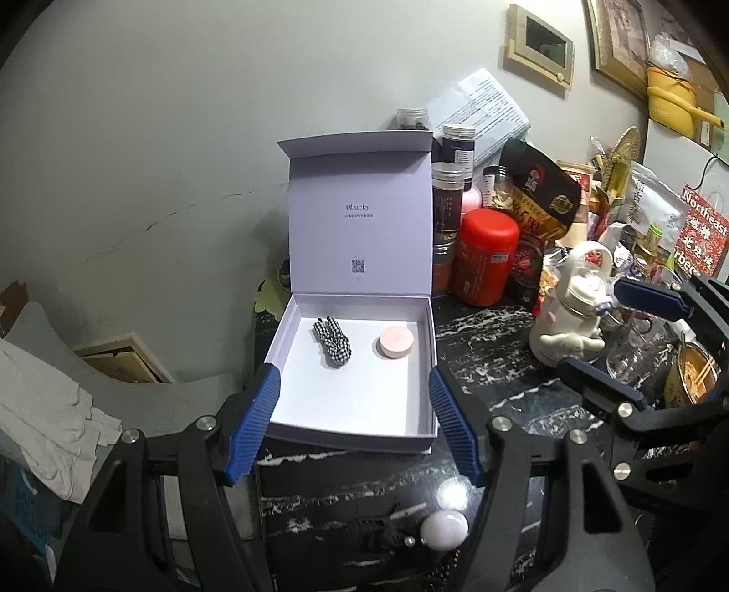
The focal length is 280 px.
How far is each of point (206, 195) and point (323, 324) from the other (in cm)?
33.9

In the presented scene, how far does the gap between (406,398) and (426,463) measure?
0.318 feet

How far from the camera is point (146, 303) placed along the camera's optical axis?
1.884 feet

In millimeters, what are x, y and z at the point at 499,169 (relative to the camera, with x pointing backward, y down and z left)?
(-419, -219, -257)

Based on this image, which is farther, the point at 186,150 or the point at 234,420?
the point at 186,150

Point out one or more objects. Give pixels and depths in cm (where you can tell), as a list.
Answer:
- marble table [492,364]: 38.1 cm
- checkered hair tie [332,341]
- open white box [421,327]: 44.4 cm

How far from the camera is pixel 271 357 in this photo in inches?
14.62

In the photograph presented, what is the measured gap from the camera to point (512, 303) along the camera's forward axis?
46.9 centimetres

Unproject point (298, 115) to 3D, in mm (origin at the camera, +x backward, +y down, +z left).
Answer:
(-417, -311, 100)

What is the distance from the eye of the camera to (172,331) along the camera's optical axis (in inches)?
25.41

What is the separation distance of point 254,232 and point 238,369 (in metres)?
0.456

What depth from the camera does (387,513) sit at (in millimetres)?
241

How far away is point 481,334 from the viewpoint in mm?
424

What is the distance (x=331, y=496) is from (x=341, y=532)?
0.160ft

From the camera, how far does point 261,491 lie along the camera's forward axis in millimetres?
268

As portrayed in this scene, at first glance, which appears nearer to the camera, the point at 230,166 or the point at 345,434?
the point at 345,434

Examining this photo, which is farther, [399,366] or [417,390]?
[399,366]

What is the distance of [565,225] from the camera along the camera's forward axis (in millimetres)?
330
